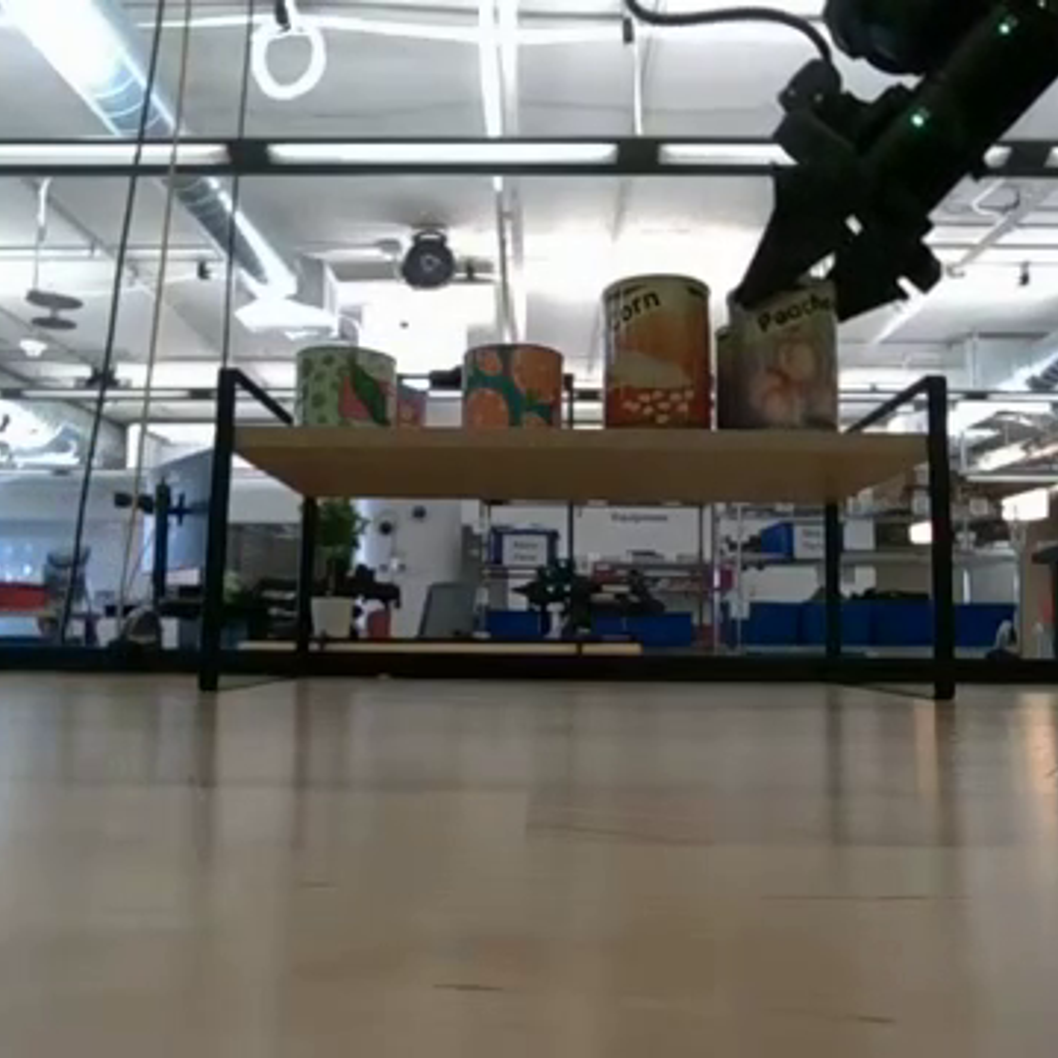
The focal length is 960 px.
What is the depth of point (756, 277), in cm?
55.7
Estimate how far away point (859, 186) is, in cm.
49.4
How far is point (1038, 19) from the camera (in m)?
0.505
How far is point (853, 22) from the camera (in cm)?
56.9
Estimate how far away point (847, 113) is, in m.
0.559
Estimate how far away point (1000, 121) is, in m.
0.528
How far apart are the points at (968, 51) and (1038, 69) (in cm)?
3.8
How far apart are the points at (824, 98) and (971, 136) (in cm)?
8.3
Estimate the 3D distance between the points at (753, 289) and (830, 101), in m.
0.116
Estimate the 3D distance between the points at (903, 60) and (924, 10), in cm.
3.3
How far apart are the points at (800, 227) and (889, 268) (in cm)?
10.4
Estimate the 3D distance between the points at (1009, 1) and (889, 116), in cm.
9.0
